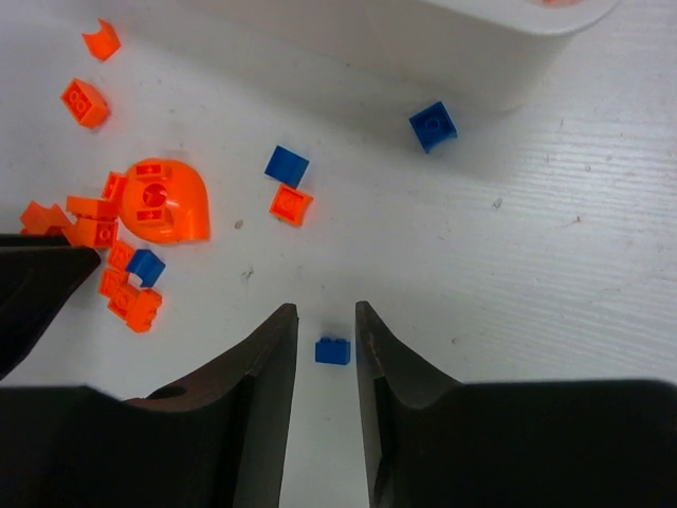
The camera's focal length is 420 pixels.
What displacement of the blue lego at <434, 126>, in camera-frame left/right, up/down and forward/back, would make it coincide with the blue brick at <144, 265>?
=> Left 0.152 m / down 0.062 m / forward 0.051 m.
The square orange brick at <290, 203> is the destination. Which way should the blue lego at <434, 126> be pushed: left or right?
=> Left.
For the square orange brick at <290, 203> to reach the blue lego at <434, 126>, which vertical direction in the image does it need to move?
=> Up.
